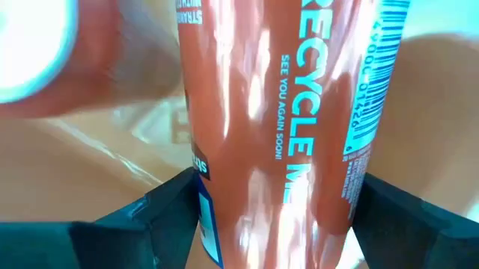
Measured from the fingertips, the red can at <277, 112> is 2.1 in away.
